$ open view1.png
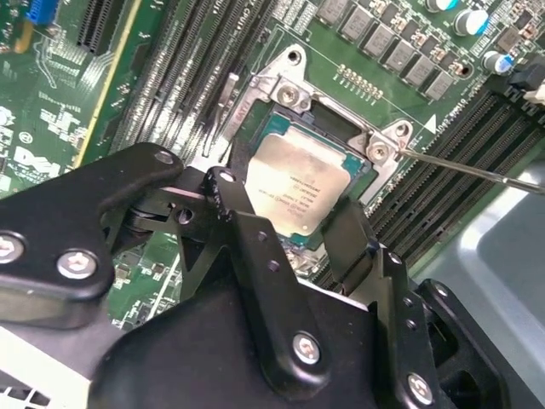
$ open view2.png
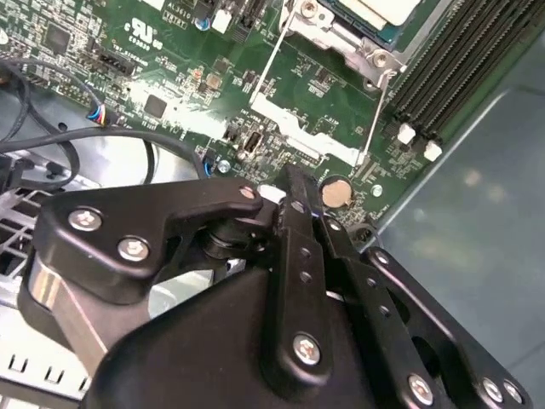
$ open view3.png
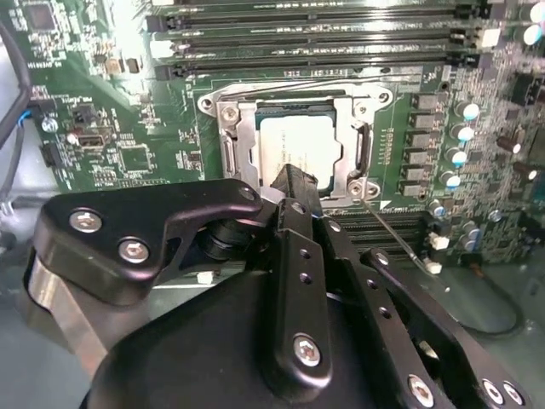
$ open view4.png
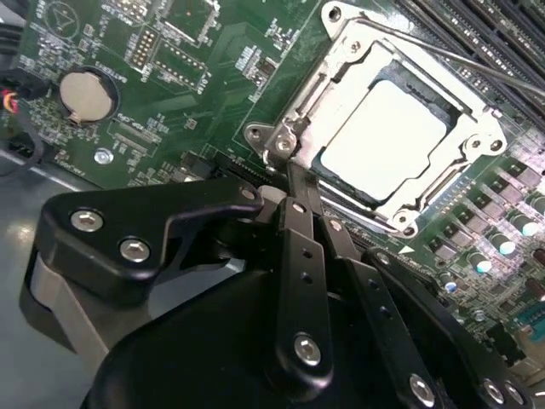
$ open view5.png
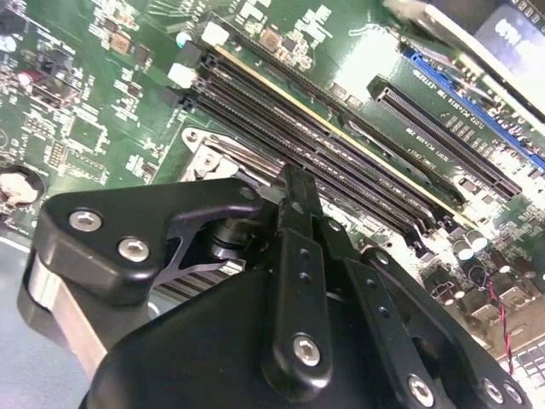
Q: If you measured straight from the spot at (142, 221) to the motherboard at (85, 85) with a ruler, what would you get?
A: 11.3 centimetres
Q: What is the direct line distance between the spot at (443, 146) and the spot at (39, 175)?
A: 21.1 centimetres
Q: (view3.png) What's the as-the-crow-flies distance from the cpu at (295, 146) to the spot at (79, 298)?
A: 14.0 centimetres
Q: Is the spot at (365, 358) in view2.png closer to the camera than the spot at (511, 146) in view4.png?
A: yep
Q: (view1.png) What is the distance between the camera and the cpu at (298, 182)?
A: 15.2 centimetres
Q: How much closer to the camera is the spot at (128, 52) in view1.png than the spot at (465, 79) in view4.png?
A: 3.3 centimetres
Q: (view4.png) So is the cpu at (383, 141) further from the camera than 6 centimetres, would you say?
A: yep
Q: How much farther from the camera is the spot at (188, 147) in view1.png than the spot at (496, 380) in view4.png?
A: 6.8 centimetres
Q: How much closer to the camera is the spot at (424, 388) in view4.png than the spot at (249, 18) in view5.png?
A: 7.3 centimetres
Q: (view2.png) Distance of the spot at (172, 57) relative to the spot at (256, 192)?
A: 11.4 centimetres
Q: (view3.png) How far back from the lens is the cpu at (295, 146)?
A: 18.6 centimetres
